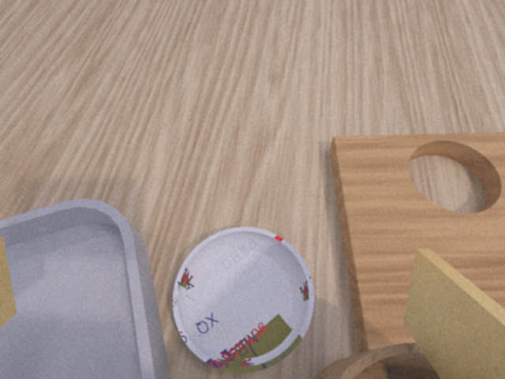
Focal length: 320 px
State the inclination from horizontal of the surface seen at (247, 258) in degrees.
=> 0 degrees
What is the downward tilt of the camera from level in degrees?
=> 59 degrees
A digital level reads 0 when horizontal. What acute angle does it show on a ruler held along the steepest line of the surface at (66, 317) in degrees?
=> 0 degrees
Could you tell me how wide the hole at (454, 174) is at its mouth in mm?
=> 44 millimetres
